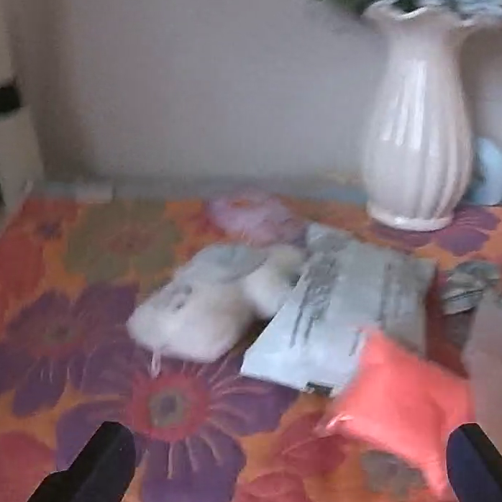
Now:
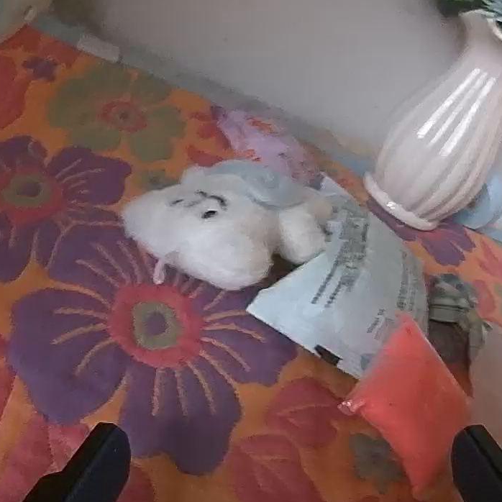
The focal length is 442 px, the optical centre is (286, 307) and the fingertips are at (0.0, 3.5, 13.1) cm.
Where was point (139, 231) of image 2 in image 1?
[140, 336]
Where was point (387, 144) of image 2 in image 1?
[364, 165]
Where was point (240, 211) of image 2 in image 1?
[200, 293]
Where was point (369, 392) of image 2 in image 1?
[340, 412]
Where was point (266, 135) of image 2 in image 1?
[249, 209]
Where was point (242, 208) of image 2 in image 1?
[202, 291]
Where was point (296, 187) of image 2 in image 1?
[255, 251]
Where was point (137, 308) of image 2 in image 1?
[152, 397]
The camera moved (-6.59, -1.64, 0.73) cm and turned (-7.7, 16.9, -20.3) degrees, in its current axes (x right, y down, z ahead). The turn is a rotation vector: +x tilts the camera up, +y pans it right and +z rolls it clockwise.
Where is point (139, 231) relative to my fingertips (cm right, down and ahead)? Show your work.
Same point in image 1: (140, 336)
Lens distortion: small
Corrected for the turn = (140, 336) rotated by (7.7, -16.9, 20.3) degrees = (-15, 190)
Disparity in x = -15 - 139 = -154 px
Pixels from centre = -15 - 286 = -301 px
Depth = (focal length · move right - pixels from centre · move ahead) / disparity = (442 · (-6.59) - (-301) · 0.73) / (-154) = (-2912.78 - (-219.73)) / (-154) = -2693.05 / (-154) = 17.5 cm
Right of the camera ≈ -6.1 cm
Down from the camera ≈ -3.1 cm
Offset = (right, down, depth) - fingertips = (-6.1, -3.1, 17.5) - (0.0, 3.5, 13.1) = (-6.1, -6.6, 4.4) cm
Between the fingers? no
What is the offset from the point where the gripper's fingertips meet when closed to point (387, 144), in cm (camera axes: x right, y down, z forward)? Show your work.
Same point in image 1: (364, 165)
Lens distortion: significant, but it mostly cancels in the depth
Corrected for the turn = (364, 165) rotated by (7.7, -16.9, 20.3) degrees = (292, 116)
Disparity in x = 292 - 387 = -95 px
Pixels from centre = 292 - 286 = 6 px
Depth = (focal length · move right - pixels from centre · move ahead) / disparity = (442 · (-6.59) - 6 · 0.73) / (-95) = (-2912.78 - 4.38) / (-95) = -2917.16 / (-95) = 30.7 cm
Right of the camera ≈ 7.5 cm
Down from the camera ≈ -12.1 cm
Offset = (right, down, depth) - fingertips = (7.5, -12.1, 30.7) - (0.0, 3.5, 13.1) = (7.5, -15.6, 17.6) cm
Between the fingers? no
